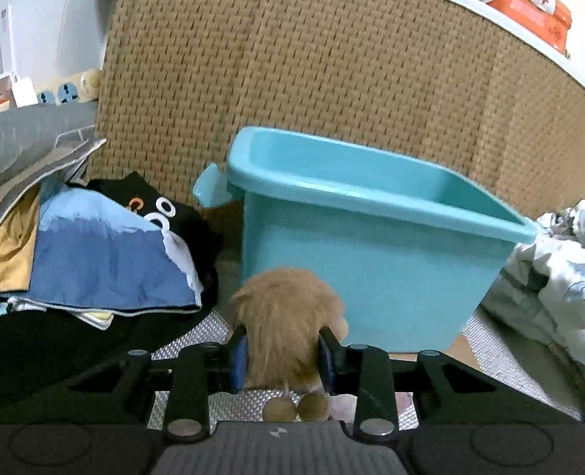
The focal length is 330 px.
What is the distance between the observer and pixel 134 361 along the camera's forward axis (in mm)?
85

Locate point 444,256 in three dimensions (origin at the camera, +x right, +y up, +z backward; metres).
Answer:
(0.115, -0.014, -0.232)

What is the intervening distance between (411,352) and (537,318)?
0.180 metres

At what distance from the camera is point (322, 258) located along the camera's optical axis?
22.6 centimetres

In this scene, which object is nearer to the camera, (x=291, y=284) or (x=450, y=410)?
(x=450, y=410)

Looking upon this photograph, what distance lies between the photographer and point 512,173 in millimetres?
420

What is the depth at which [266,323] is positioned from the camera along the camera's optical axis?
136 mm

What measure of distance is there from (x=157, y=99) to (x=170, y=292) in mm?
270

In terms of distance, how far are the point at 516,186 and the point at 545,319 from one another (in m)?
0.226

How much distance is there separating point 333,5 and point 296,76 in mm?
114

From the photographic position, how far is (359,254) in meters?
0.225

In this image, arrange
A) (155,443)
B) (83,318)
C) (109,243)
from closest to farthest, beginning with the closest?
(155,443) → (83,318) → (109,243)

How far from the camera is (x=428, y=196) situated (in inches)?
14.80

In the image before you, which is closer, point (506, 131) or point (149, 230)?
point (149, 230)

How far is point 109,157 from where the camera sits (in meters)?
0.398

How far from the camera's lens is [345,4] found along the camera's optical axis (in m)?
0.346

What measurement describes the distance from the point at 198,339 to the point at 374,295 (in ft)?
0.499

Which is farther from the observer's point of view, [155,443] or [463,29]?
[463,29]

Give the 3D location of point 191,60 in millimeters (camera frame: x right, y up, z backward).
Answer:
(-125, 227, -362)

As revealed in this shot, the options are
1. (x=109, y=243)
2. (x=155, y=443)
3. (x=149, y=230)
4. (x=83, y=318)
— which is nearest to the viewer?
(x=155, y=443)

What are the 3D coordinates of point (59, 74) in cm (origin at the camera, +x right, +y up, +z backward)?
(-36.5, 26.6, -38.0)

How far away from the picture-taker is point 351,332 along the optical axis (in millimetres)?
268

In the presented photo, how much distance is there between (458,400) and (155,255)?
0.264 metres
